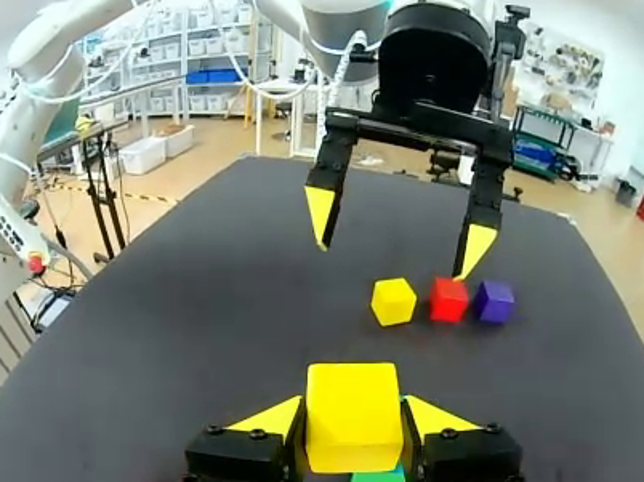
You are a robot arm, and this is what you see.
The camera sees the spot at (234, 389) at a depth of 0.24 metres.
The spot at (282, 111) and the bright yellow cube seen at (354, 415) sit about 4.32 metres from each other.
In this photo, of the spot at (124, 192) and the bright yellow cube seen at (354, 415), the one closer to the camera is the bright yellow cube seen at (354, 415).
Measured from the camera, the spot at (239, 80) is 4.09 metres away.
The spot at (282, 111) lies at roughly 4.04 metres from the camera.
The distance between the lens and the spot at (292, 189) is 0.54 metres.
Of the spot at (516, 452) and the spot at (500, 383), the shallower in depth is the spot at (516, 452).
